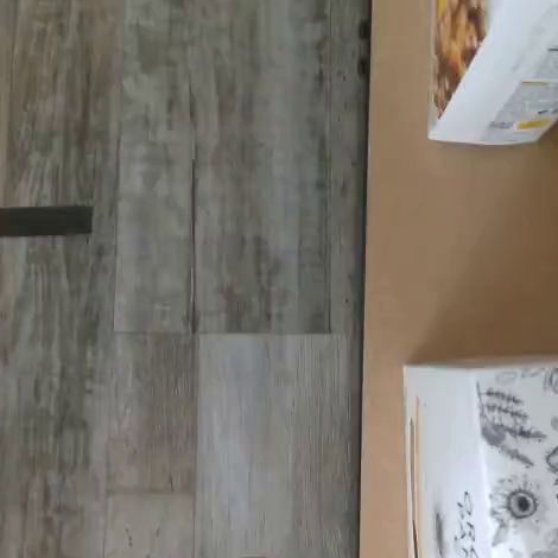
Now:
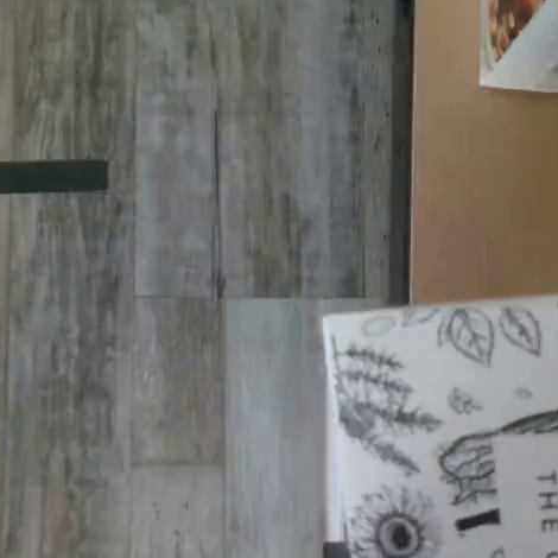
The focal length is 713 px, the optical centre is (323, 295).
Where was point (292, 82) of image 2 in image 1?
[264, 134]
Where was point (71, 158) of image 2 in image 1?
[59, 204]
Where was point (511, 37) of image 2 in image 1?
[447, 98]
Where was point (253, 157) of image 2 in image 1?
[227, 203]
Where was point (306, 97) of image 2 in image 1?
[277, 148]
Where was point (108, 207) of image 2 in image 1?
[91, 249]
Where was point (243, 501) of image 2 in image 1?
[213, 529]
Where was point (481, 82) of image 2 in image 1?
[429, 136]
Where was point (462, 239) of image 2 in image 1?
[412, 278]
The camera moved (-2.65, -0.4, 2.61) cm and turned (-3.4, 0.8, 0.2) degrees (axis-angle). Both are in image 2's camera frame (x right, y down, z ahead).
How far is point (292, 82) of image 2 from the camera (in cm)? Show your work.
Same point in image 1: (264, 134)
Lens distortion: small
Without the rotation = (264, 134) rotated by (3.4, -0.8, -0.2) degrees = (252, 89)
Parallax in x = 252 - 292 = -40 px
Pixels from centre = 252 - 323 = -71 px
Depth = (focal length × move right - pixels from centre × move ahead) / parallax = (713 × (-2.65) - (-71) × 2.61) / (-40) = (-1889.45 - (-185.31)) / (-40) = -1704.14 / (-40) = 42.6 cm
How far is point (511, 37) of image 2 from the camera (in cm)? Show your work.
Same point in image 1: (447, 98)
Lens distortion: small
Without the rotation = (447, 98) rotated by (3.4, -0.8, -0.2) degrees = (438, 52)
Parallax in x = 438 - 511 = -73 px
Pixels from centre = 438 - 323 = 115 px
Depth = (focal length × move right - pixels from centre × move ahead) / parallax = (713 × (-2.65) - 115 × 2.61) / (-73) = (-1889.45 - 300.15) / (-73) = -2189.6 / (-73) = 30.0 cm
